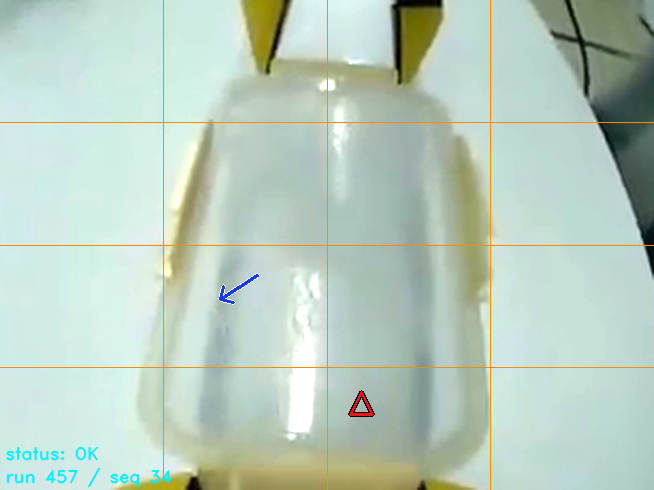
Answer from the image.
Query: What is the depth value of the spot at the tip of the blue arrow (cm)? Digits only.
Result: 19.3
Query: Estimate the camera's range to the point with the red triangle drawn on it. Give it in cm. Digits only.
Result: 17.4
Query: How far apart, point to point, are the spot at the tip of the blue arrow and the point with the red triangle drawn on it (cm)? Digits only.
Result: 7.6
